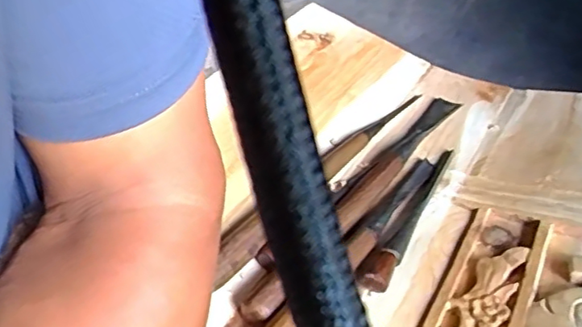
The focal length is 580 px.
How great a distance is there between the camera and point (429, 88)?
1.607ft

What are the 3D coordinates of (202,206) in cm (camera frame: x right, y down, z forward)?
(-3.8, 1.8, 24.9)

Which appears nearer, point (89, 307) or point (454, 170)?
point (89, 307)

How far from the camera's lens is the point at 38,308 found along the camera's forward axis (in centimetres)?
21.5

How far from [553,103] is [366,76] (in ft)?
0.484

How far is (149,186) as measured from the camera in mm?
235

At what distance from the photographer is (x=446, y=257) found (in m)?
0.336

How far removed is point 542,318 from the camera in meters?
0.282

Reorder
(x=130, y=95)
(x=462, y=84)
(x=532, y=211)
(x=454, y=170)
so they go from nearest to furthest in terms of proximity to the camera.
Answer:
(x=130, y=95) < (x=532, y=211) < (x=454, y=170) < (x=462, y=84)

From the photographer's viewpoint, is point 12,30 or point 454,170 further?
point 454,170

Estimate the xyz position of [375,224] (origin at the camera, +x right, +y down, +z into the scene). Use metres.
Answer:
(0.049, 0.035, 0.337)

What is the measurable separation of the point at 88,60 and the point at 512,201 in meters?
0.273

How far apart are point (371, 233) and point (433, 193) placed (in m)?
0.074

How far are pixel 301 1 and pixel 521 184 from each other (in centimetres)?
175.4

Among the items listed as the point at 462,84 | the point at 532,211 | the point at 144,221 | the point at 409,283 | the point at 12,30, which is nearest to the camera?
the point at 12,30

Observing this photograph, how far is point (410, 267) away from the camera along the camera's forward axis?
12.83 inches

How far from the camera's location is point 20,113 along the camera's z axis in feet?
0.683

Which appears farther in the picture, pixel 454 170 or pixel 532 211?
pixel 454 170

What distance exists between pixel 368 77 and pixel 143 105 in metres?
0.297

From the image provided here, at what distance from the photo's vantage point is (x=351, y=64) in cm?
49.8

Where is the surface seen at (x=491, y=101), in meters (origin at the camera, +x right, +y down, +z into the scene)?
(0.162, -0.050, 0.471)

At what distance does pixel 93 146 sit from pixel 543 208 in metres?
0.267

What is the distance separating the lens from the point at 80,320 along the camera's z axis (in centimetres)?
21.2
